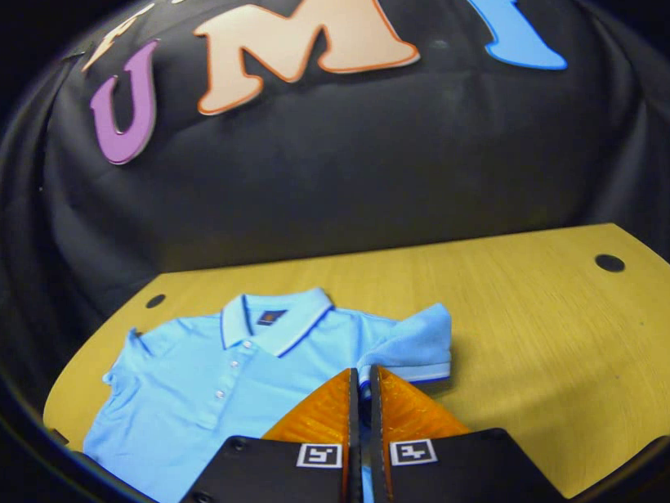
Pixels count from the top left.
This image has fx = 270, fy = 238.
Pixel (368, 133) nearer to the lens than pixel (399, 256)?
Yep
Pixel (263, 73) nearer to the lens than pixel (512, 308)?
Nope
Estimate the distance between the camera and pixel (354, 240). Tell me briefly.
Roughly 460 millimetres from the viewpoint.
